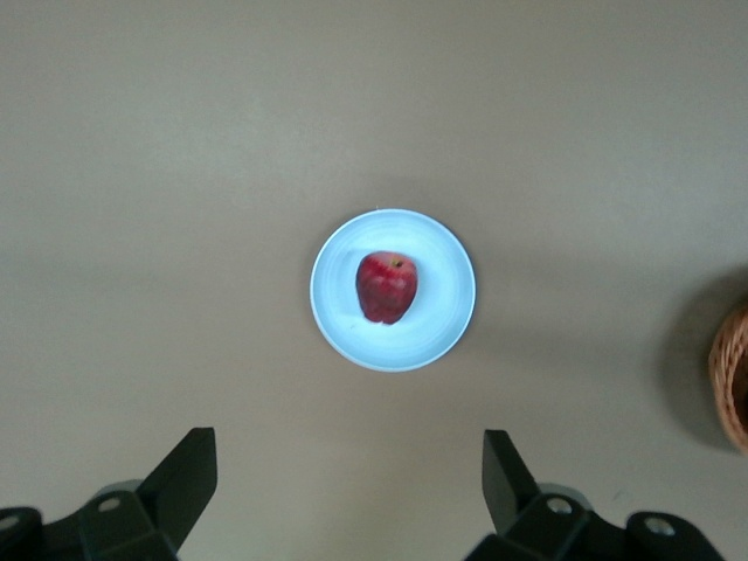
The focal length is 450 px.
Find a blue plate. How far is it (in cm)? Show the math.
Pixel: (441, 292)
Endpoints: (310, 290), (475, 290)
Apparent span = 475 - 310 = 165 px
Physical span ≈ 20.2 cm
Distance from the camera = focal length · physical span / apparent span = 450 · 20.2 / 165 = 55.1 cm
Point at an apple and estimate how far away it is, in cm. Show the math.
Pixel: (387, 288)
Endpoints: (387, 251), (387, 324)
Apparent span = 324 - 251 = 73 px
Physical span ≈ 8.3 cm
Distance from the camera = focal length · physical span / apparent span = 450 · 8.3 / 73 = 51.2 cm
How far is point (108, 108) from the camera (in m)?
0.556
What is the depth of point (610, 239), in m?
0.548
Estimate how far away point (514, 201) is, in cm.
54.7
